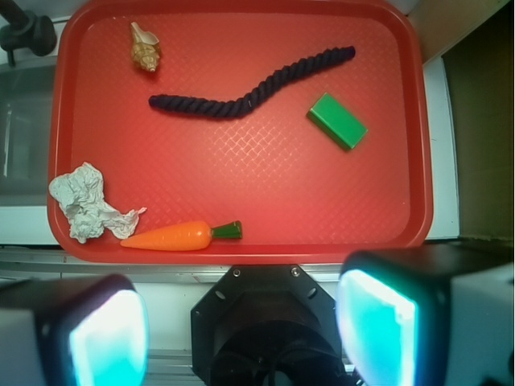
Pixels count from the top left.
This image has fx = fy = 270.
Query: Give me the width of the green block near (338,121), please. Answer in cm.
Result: 3.2
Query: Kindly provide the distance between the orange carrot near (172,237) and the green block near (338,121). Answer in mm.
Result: 209
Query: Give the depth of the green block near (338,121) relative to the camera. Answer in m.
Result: 0.276
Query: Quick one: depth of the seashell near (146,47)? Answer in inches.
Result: 10.2
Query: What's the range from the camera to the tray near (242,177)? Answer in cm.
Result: 28.4
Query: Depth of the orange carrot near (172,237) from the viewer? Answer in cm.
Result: 26.4
